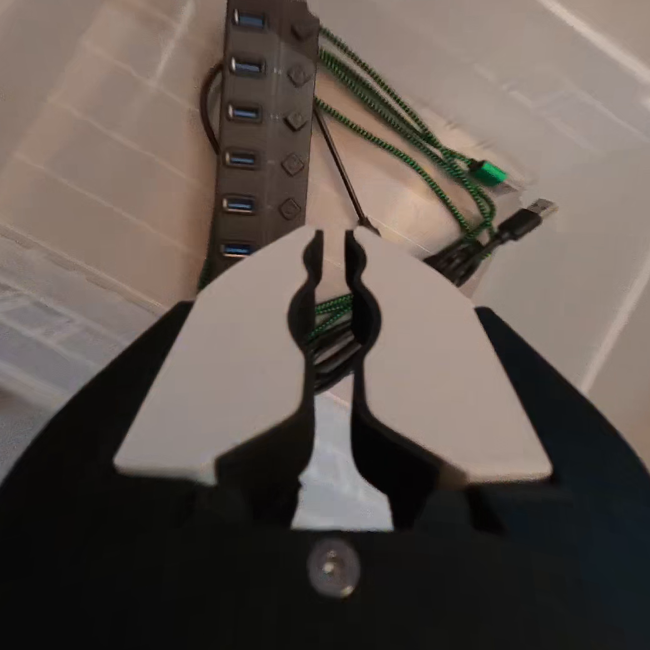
Depth estimate for pixel (x=66, y=317), please.
Options: 40.7 centimetres | 9.6 centimetres | 19.8 centimetres
Answer:
19.8 centimetres
whats closer to the camera pixel (x=576, y=288) or pixel (x=164, y=357)
Options: pixel (x=164, y=357) | pixel (x=576, y=288)
Answer:
pixel (x=164, y=357)
depth from camera for pixel (x=590, y=219)
Options: 20.6 centimetres | 29.8 centimetres
Answer:
20.6 centimetres
Could you work out the distance between pixel (x=576, y=288) and pixel (x=164, y=357)?
Options: 10.4 centimetres | 18.5 centimetres | 5.8 centimetres | 3.3 centimetres
Answer:
18.5 centimetres
